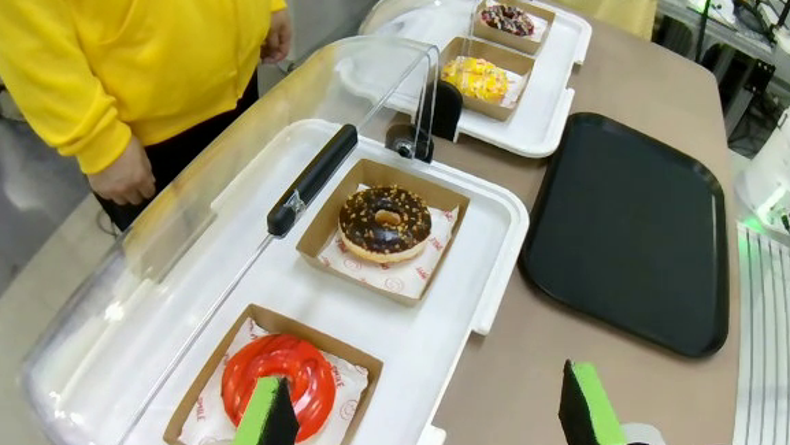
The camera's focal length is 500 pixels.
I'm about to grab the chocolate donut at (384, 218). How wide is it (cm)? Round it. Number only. 9
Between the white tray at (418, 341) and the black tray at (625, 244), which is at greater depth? black tray
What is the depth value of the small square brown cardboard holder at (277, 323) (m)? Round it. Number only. 0.42
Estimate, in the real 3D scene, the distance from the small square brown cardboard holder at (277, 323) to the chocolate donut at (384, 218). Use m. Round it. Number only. 0.15
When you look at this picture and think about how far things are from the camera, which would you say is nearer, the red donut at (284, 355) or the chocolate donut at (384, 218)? red donut
